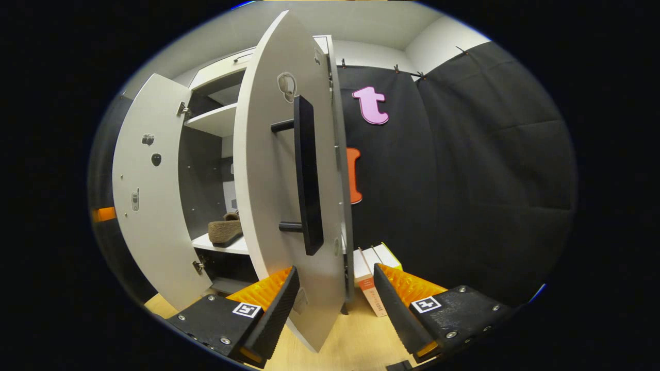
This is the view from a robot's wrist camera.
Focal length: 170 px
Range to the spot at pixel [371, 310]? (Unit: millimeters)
461 mm
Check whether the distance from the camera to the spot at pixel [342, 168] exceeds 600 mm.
no
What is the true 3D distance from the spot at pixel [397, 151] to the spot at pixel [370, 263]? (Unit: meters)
0.757 m
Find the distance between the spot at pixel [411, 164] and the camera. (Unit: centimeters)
92.5 cm
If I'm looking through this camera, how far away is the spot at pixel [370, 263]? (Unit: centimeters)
45.2 cm
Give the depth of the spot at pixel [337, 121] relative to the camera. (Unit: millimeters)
365 mm
